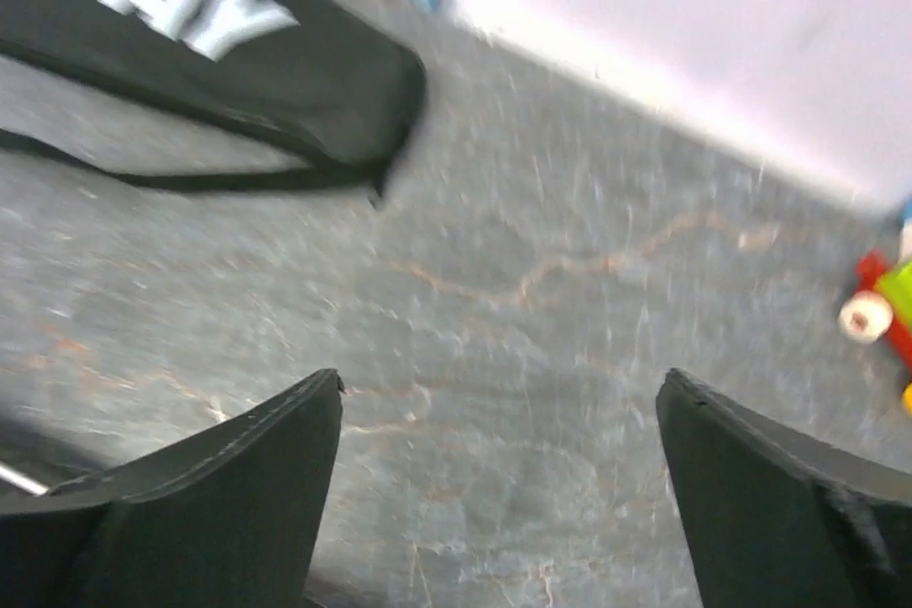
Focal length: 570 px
tool tip to the black bag at (278, 71) (centimeters): 27.4
